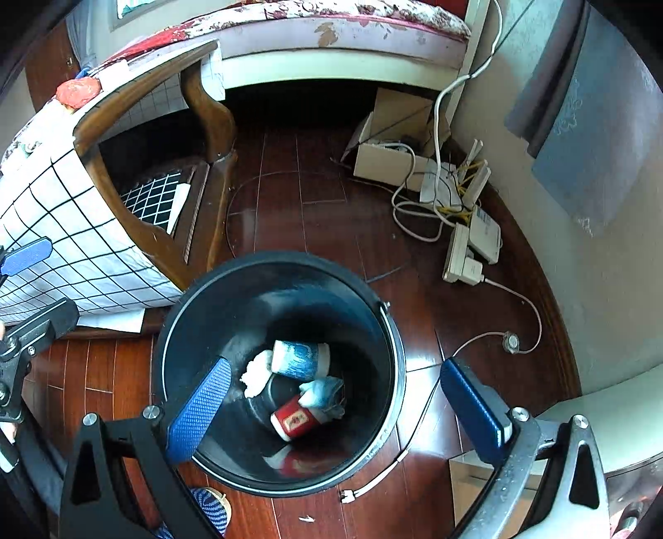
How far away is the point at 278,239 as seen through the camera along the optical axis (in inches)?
22.23

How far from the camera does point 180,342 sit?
230mm

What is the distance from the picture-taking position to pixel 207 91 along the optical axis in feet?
1.364

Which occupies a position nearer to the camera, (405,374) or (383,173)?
(405,374)

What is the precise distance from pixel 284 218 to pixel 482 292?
0.503 m

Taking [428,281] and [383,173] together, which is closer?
[428,281]

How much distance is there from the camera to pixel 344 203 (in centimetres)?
62.8

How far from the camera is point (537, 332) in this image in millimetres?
466

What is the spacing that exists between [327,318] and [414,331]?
0.730 ft

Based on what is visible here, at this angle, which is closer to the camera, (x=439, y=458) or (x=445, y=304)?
(x=439, y=458)

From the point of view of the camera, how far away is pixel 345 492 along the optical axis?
1.058 ft

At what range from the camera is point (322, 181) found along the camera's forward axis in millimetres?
666

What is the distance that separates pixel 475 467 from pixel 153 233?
1.844ft

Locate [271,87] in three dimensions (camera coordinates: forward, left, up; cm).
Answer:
(61.5, 20.1, 63.4)

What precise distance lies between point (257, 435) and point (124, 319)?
0.310m

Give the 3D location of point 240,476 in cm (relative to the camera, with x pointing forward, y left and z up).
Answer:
(15.9, 7.9, -16.0)

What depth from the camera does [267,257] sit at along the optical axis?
0.840ft

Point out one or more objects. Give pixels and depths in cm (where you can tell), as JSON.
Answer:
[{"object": "cardboard box", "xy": [392, 137], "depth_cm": 75.1}, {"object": "blue-white paper cup", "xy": [300, 358], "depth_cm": 36.1}, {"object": "white grid cloth", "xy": [62, 216]}, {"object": "red paper cup", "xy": [295, 422], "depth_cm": 32.8}, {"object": "black round trash bin", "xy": [397, 353], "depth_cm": 21.4}, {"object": "bluish wrapper", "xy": [323, 393], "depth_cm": 33.1}]
